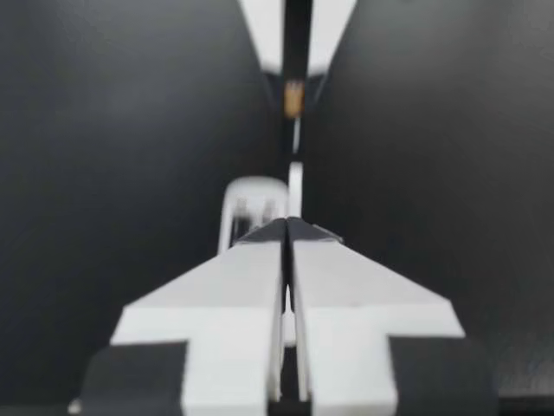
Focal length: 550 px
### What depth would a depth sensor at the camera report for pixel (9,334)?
374 mm

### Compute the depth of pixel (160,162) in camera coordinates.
456 mm

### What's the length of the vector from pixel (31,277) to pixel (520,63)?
474 mm

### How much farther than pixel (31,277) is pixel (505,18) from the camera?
182 mm

